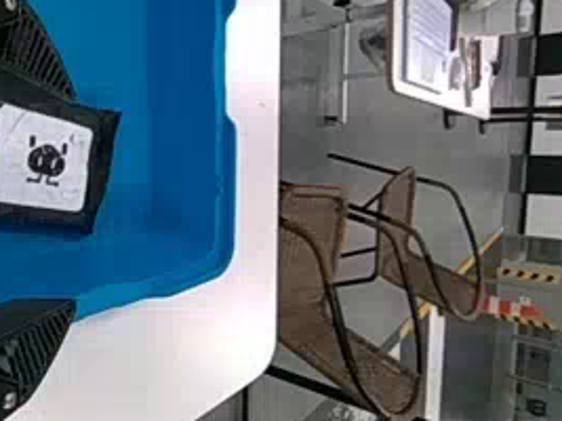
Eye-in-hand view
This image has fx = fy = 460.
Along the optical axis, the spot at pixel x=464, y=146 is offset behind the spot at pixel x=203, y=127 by 450.7 cm.
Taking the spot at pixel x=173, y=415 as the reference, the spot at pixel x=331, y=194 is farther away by 94.7 cm.
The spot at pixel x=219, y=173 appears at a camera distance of 34.4 cm.
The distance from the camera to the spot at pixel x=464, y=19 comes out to 141.2 cm.
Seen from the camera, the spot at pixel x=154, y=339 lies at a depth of 40.6 cm.
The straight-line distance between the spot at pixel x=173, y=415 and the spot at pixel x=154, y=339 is 8.9 cm.
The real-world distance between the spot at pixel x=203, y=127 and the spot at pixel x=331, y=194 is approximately 106.1 cm.
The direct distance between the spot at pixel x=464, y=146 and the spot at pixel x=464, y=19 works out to 367.7 cm.
